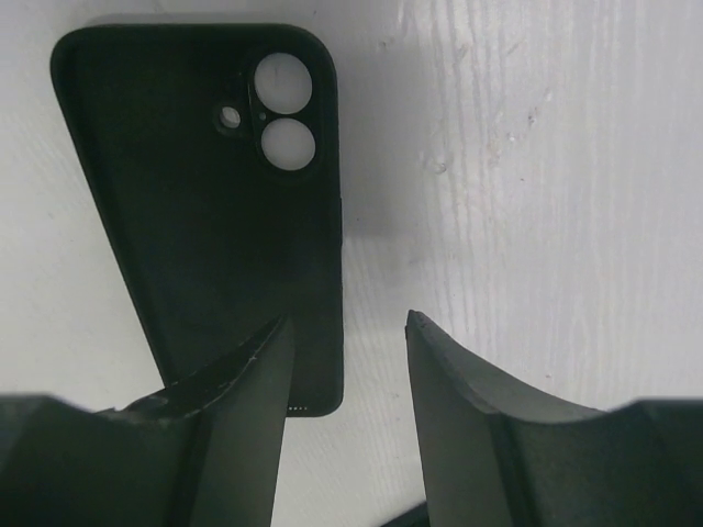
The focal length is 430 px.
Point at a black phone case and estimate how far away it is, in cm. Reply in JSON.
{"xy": [225, 240], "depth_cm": 14.8}
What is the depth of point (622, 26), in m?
0.116
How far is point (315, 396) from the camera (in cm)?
19.5
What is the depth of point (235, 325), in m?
0.172
